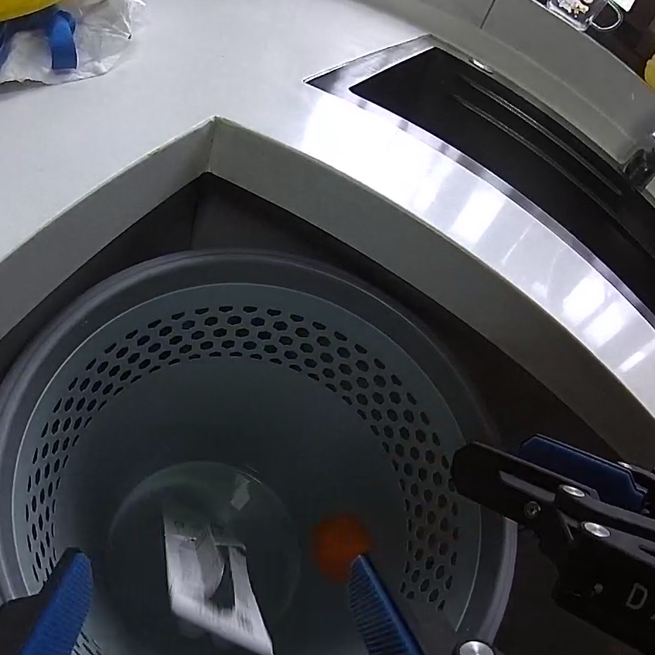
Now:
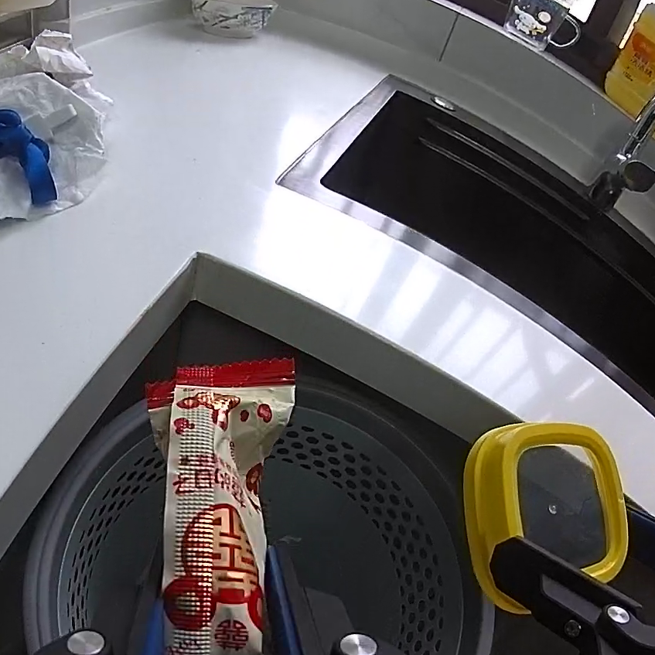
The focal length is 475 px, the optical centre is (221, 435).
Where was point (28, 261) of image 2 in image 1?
[42, 112]
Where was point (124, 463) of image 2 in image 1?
[115, 330]
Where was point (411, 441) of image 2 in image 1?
[431, 343]
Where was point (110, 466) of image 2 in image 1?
[98, 327]
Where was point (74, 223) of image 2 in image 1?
[93, 88]
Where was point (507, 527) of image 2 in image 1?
moved
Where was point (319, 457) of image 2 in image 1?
[330, 364]
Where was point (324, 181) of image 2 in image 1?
[354, 89]
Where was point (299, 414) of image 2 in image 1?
[313, 307]
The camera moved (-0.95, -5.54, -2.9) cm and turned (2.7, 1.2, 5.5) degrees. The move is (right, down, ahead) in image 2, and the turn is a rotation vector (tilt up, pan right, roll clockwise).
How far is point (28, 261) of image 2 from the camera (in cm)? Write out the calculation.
Same point in image 1: (42, 112)
Lens distortion: too large to triangulate
Depth ≈ 22.2 cm
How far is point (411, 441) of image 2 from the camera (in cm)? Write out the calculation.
Same point in image 1: (431, 343)
Lens distortion: too large to triangulate
Depth ≈ 28.0 cm
